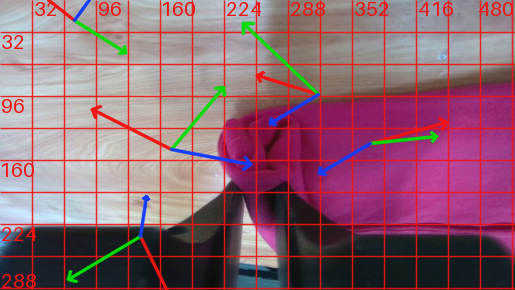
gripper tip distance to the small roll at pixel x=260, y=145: 3.0 centimetres
